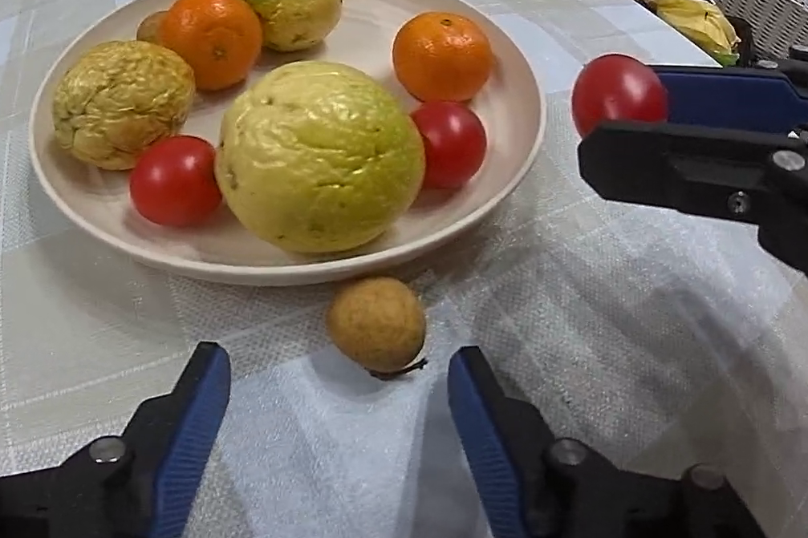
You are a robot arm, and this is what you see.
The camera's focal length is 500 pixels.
If the big yellow-green fruit at (321, 163) slid steadily rightward across the picture while the red tomato at (455, 141) stayed put, would their side-to-side gap shrink at first? Yes.
At the same range, which of the big yellow-green fruit at (321, 163) or the small brown fruit at (375, 318) would return more points to a depth camera? The big yellow-green fruit.
Trimming the picture from its right side, which would disappear sooner: the red tomato at (455, 141) or the big yellow-green fruit at (321, 163)? The red tomato.
